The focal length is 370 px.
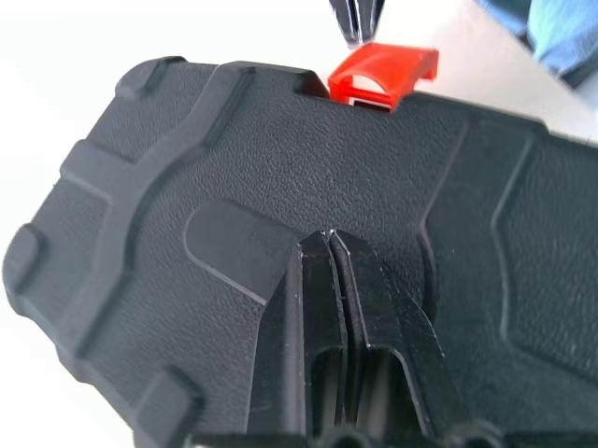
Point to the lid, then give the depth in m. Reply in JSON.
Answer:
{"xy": [233, 167], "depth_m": 0.127}

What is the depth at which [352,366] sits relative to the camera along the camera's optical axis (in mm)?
62

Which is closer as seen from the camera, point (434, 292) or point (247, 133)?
point (434, 292)

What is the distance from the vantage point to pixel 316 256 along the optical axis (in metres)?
0.080

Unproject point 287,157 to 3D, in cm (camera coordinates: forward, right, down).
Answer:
(12.2, -0.4, -2.3)

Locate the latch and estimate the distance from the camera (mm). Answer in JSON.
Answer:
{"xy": [384, 74], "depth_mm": 123}

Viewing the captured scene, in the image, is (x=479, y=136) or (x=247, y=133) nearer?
(x=479, y=136)

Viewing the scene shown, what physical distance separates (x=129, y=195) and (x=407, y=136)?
0.335ft

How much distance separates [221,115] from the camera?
0.138 m

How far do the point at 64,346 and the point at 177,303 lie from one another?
0.157 feet

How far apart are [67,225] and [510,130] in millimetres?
162

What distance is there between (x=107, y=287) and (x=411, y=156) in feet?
0.360

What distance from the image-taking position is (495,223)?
95mm

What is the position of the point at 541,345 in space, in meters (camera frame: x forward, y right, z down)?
(0.085, 0.056, 0.028)

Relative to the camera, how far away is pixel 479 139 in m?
0.105

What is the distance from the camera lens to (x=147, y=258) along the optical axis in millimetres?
125

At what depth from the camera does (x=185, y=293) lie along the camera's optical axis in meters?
0.115

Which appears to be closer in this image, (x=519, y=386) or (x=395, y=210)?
(x=519, y=386)

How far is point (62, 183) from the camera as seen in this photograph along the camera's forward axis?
16.3 cm
